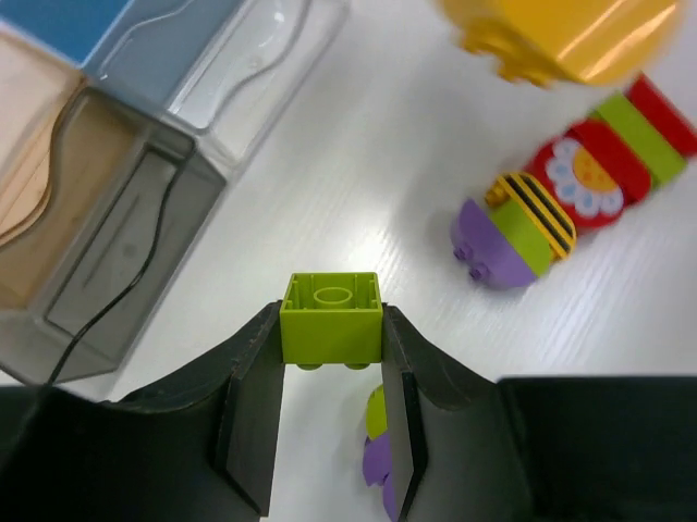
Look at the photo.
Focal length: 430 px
Width across the purple half-round @ (494,263), please.

0.028 m.

The length of the purple half-round @ (494,263) is what?

0.052 m.

Work out how far the purple half-round @ (494,263) is from the camera's viewpoint.

0.250 m.

Quick one: is the lime-green brick @ (330,310) under 0.07 m wide? Yes or no?

Yes.

